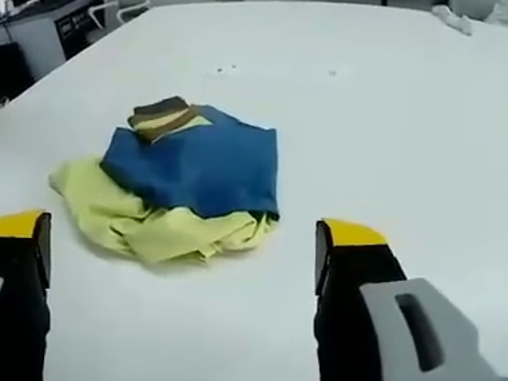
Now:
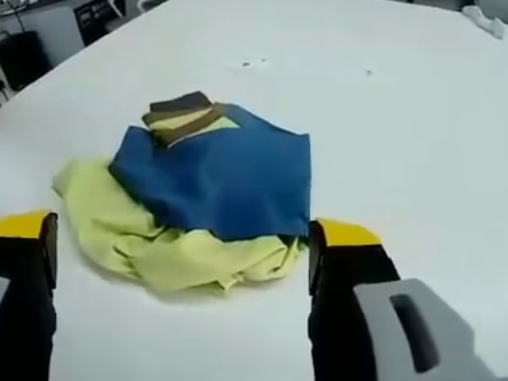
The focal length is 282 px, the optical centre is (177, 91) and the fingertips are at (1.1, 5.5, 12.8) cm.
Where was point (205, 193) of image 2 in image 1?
[184, 178]
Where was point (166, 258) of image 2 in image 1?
[155, 234]
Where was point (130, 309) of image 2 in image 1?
[123, 280]
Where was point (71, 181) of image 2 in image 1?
[68, 178]
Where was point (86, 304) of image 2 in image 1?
[86, 280]
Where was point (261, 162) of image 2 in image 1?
[233, 152]
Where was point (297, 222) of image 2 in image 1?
[265, 200]
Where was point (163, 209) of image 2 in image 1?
[150, 193]
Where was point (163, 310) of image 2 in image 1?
[153, 279]
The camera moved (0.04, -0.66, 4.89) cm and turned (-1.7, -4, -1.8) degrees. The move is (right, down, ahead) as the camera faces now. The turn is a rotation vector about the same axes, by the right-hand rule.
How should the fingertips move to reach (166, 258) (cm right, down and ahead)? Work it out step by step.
Same point in image 1: (155, 234)
Lens distortion: too large to triangulate
Estimated depth ≈ 18.8 cm
Right of the camera ≈ -0.8 cm
Down from the camera ≈ 12.7 cm
From the fingertips = (right, down, depth) - fingertips = (-0.8, 12.7, 18.8) - (1.1, 5.5, 12.8) = (-1.9, 7.2, 6.0) cm
Between the fingers? no
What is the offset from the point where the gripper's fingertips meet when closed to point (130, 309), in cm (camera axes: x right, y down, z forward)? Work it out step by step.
Same point in image 1: (123, 280)
Lens distortion: too large to triangulate
Estimated depth ≈ 17.8 cm
Right of the camera ≈ -3.9 cm
Down from the camera ≈ 17.9 cm
From the fingertips = (right, down, depth) - fingertips = (-3.9, 17.9, 17.8) - (1.1, 5.5, 12.8) = (-5.0, 12.4, 5.0) cm
Between the fingers? no
